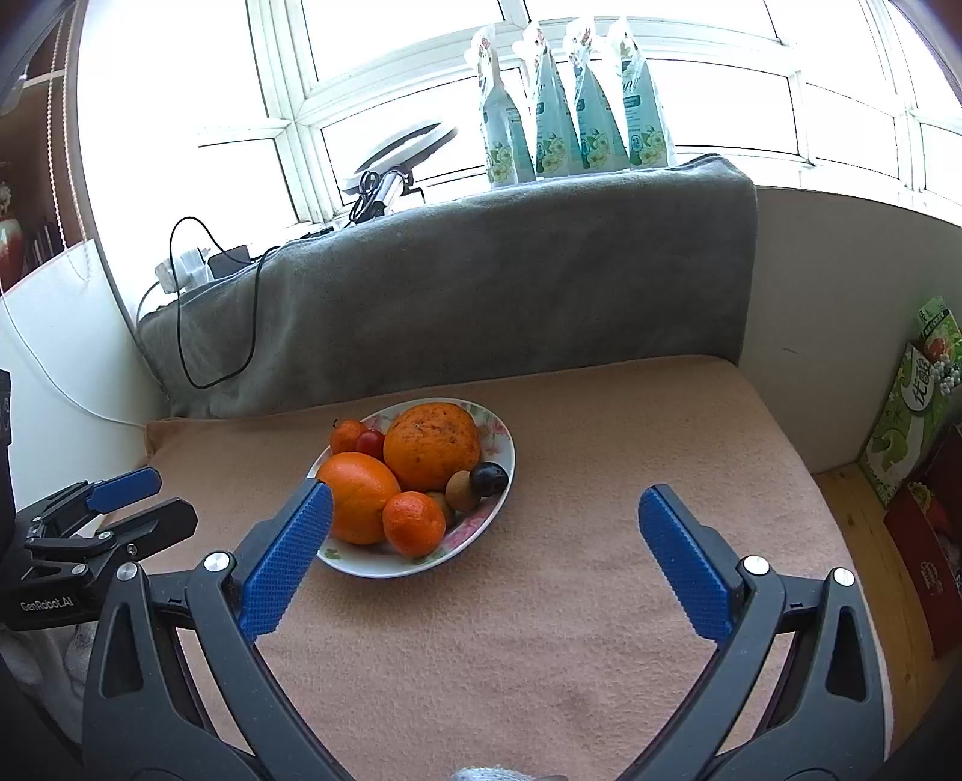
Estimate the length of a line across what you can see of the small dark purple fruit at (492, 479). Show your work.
True span ≈ 2.4 cm
Endpoints: (470, 479), (507, 479)
Span in the image = 507 - 470 = 37 px
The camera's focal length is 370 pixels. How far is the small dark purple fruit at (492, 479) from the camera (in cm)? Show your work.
Depth = focal length × true span / span in the image = 370 × 2.4 / 37 = 24.0 cm
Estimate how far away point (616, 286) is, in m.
0.30
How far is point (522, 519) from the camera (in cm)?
24.5
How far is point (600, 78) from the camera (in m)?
0.34
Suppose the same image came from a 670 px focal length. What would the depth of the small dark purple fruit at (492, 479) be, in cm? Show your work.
Depth = focal length × true span / span in the image = 670 × 2.4 / 37 = 43.5 cm
